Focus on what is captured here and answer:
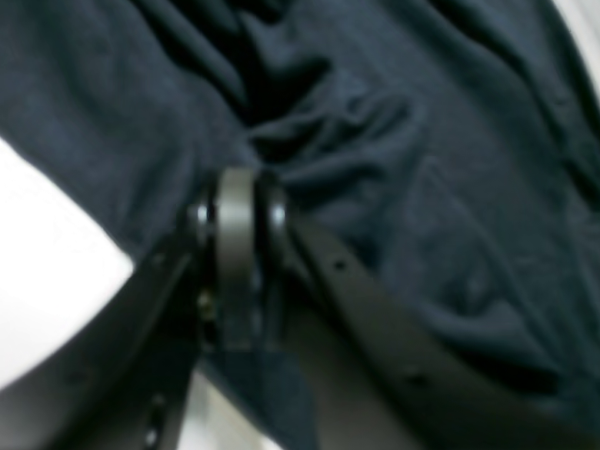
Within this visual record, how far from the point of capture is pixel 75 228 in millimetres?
113

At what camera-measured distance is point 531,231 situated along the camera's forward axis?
26.2 cm

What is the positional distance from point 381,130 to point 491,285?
9.8cm

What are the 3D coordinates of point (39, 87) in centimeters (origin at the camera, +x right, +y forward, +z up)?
(-7.6, 11.7, 4.1)

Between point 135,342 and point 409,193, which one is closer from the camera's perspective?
point 135,342

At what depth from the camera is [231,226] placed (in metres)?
0.094

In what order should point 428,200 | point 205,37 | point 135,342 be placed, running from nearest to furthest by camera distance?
point 135,342
point 205,37
point 428,200

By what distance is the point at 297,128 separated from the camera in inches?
6.71

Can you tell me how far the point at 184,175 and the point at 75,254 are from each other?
41 millimetres

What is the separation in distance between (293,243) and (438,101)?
6.92 inches

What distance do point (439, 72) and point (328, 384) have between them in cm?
20.7

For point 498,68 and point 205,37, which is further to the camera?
point 498,68

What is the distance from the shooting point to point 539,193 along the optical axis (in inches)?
10.74

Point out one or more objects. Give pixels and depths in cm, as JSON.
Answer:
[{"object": "cloth", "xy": [373, 151], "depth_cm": 18.7}]

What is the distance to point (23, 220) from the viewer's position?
0.106 metres

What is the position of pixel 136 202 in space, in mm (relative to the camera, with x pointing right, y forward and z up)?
(-50, 125, 7)

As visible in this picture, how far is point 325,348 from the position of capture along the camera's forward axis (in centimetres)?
7.7

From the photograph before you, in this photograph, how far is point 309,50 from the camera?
0.605ft
